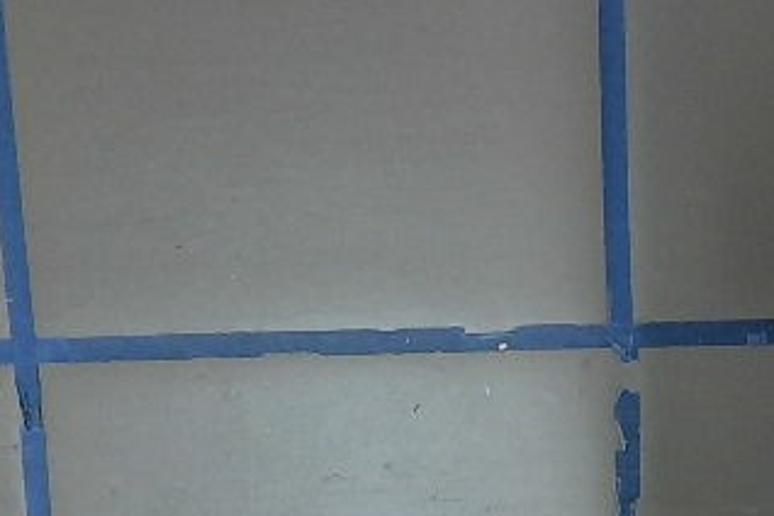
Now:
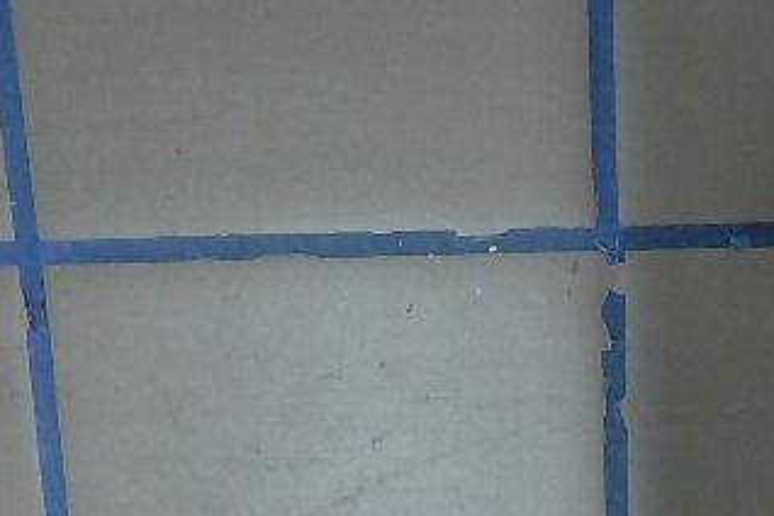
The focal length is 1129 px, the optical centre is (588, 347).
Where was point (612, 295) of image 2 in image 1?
[625, 394]
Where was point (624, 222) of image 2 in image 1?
[638, 319]
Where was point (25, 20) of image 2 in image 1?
[26, 116]
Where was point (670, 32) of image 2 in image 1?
[684, 127]
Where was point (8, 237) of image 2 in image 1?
[4, 335]
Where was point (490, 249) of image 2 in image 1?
[499, 346]
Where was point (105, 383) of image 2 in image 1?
[101, 485]
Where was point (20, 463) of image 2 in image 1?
out of view
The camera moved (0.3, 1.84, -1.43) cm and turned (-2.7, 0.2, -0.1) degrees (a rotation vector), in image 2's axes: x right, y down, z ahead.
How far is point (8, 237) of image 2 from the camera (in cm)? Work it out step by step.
Match in image 1: (4, 335)
Lens distortion: small
Without the rotation = (4, 335) rotated by (2.7, -0.2, 0.1) degrees = (-2, 281)
Shift in y = 281 - 237 = 44 px
Pixels from centre = 281 - 347 = -66 px
Depth = (focal length · move down - pixels from centre · move ahead) / shift = (1129 · 1.84 - (-66) · (-1.43)) / 44 = (2077.36 - 94.38) / 44 = 1982.98 / 44 = 45.1 cm
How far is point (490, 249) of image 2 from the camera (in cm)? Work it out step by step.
Match in image 1: (499, 346)
Lens distortion: small
Without the rotation = (499, 346) rotated by (2.7, -0.2, 0.1) degrees = (495, 293)
Shift in y = 293 - 249 = 44 px
Pixels from centre = 293 - 347 = -54 px
Depth = (focal length · move down - pixels from centre · move ahead) / shift = (1129 · 1.84 - (-54) · (-1.43)) / 44 = (2077.36 - 77.22) / 44 = 2000.14 / 44 = 45.5 cm
